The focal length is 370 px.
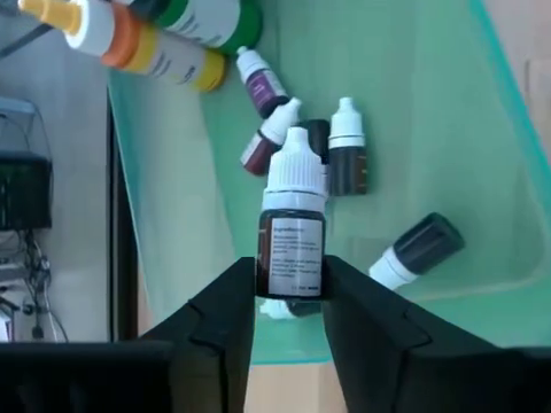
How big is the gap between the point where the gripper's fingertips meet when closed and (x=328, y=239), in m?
0.101

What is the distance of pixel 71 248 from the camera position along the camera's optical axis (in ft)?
7.137

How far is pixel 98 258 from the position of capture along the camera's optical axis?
1.991 meters

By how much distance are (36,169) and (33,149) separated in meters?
0.303

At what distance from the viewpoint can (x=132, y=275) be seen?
1.046 ft

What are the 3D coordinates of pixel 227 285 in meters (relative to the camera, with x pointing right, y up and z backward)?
(-0.011, -0.018, -0.084)

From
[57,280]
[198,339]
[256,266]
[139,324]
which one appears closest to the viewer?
[198,339]

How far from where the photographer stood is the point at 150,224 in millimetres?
215

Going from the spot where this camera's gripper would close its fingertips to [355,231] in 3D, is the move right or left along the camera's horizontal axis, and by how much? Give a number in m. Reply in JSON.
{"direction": "right", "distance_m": 0.037}

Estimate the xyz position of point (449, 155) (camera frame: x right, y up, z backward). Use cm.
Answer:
(7.8, 2.3, -17.0)

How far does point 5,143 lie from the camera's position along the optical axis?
2607 millimetres

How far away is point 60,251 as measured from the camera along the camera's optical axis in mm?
2272

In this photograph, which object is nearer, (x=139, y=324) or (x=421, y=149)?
(x=421, y=149)

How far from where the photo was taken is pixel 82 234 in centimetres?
209.1

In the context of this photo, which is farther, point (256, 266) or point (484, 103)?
point (484, 103)

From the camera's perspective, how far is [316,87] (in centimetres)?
21.0

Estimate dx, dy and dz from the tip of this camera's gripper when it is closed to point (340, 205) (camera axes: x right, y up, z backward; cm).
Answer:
(3.0, 2.0, -9.3)

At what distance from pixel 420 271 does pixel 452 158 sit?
52 mm

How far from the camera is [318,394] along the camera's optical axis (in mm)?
213

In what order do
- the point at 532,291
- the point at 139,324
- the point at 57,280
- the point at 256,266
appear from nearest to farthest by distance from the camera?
the point at 256,266
the point at 532,291
the point at 139,324
the point at 57,280

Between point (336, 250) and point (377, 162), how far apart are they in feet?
0.169

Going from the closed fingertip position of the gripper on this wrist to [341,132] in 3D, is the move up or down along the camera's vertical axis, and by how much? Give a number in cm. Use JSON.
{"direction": "up", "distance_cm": 5.6}

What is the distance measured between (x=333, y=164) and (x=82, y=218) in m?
2.220

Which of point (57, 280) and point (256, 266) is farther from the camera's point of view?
point (57, 280)

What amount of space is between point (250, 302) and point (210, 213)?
0.178 meters

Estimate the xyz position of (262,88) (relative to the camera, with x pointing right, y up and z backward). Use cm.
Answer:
(-0.8, 6.6, -21.0)
